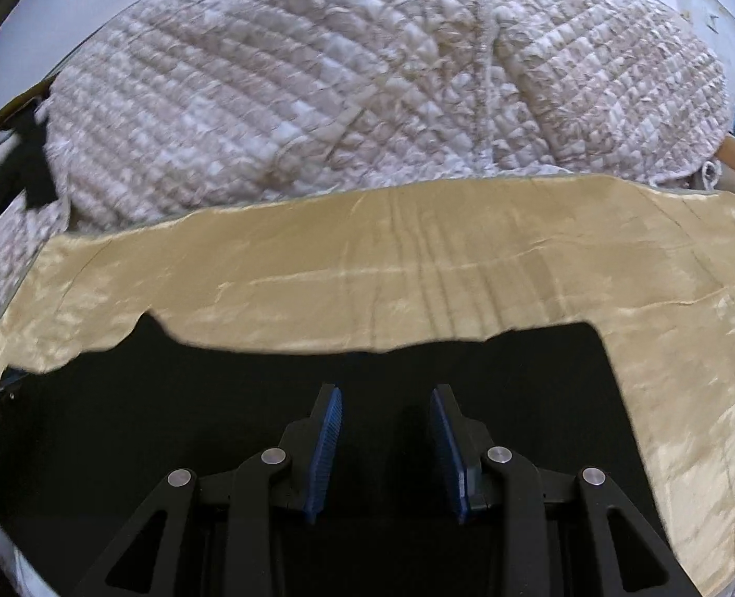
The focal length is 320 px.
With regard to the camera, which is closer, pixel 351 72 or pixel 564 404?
pixel 564 404

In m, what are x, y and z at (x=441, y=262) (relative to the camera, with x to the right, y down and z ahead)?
(0.061, -0.030, 0.256)

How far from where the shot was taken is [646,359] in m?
0.143

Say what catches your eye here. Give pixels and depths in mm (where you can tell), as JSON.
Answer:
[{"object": "quilted white-and-beige blanket", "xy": [385, 95], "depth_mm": 356}, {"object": "pants", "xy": [334, 376]}, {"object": "golden sheet", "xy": [698, 381]}]

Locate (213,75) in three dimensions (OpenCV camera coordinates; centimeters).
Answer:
(-23.5, -33.6, 35.4)

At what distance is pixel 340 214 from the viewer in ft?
1.116

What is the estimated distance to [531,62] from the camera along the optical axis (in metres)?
0.302

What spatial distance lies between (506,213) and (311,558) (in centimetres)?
32.1

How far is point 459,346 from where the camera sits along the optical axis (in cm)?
16.0

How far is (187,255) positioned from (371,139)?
0.280m

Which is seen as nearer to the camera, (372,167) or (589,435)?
(589,435)

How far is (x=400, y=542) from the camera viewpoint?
0.096 meters

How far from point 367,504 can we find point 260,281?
20.4cm

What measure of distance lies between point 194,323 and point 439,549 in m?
0.233

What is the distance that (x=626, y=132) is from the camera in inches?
14.09

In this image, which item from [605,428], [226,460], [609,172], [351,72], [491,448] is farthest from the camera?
[609,172]

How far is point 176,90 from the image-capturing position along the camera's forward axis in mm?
359

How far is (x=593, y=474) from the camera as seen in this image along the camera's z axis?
0.187 feet
